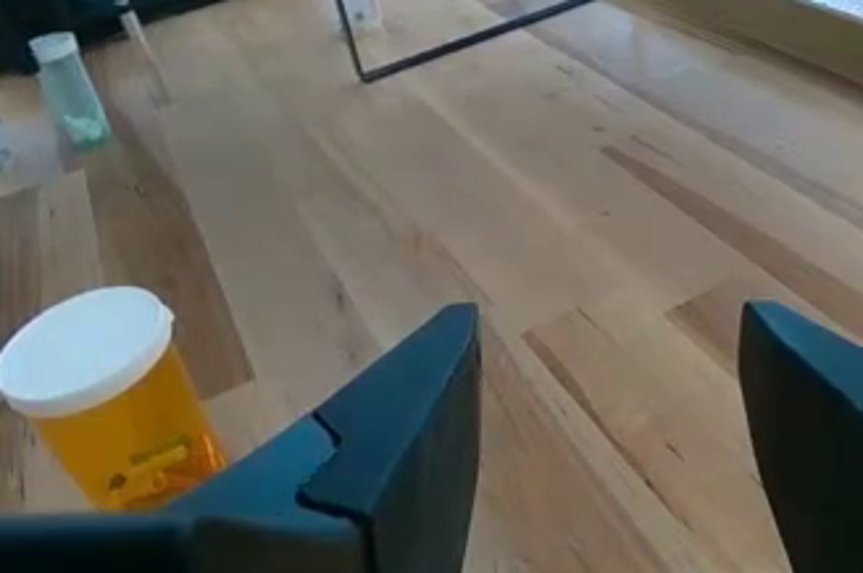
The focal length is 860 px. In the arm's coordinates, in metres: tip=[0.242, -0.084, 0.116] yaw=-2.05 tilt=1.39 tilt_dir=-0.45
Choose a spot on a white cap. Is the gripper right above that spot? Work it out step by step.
White cap: at (85, 350)
Going straight down, the gripper lands: below the image
Error right in the image ≈ -0.145 m
Error up in the image ≈ 0.090 m
Image right, in the arm's axes = (cos(yaw), sin(yaw)) = (cos(-2.05), sin(-2.05)) = (-0.461, -0.887)
Image up, in the arm's axes = (-sin(yaw), cos(yaw)) = (0.887, -0.461)
Move = error right * image right + error up * image up = -0.145 * (-0.461, -0.887) + 0.090 * (0.887, -0.461) = (0.147, 0.087) m
Target = tip + move = (0.242, -0.084) + (0.147, 0.087) = (0.389, 0.003) m
Distance to move = sqrt(0.147^2 + 0.087^2) = 0.171 m
Lined up (within 0.02 m)? 0.171 >= 0.02, so no
